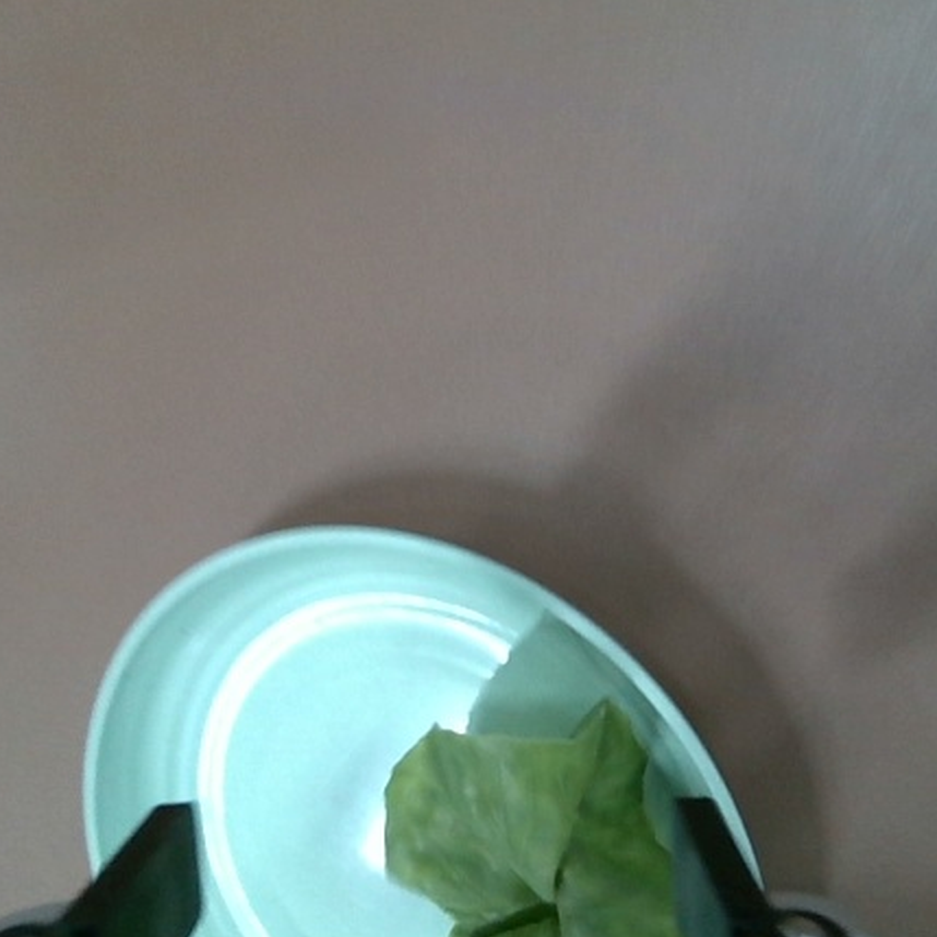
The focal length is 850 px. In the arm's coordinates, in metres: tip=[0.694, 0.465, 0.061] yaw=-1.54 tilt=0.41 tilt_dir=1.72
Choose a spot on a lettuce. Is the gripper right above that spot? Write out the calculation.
Lettuce: at (544, 876)
Spot straight below the gripper: (469, 782)
Gap right in the image ≈ 0.020 m
Gap up in the image ≈ -0.014 m
Image right, in the arm's axes = (cos(yaw), sin(yaw)) = (cos(-1.54), sin(-1.54)) = (0.031, -1.000)
Image up, in the arm's axes = (-sin(yaw), cos(yaw)) = (1.000, 0.031)
Move = gap right * image right + gap up * image up = 0.020 * (0.031, -1.000) + (-0.014) * (1.000, 0.031) = (-0.013, -0.020) m
Target = tip + move = (0.694, 0.465) + (-0.013, -0.020) = (0.681, 0.445) m
Distance to move = sqrt((-0.013)^2 + (-0.020)^2) = 0.024 m
Lined up (within 0.02 m)? 0.024 >= 0.02, so no
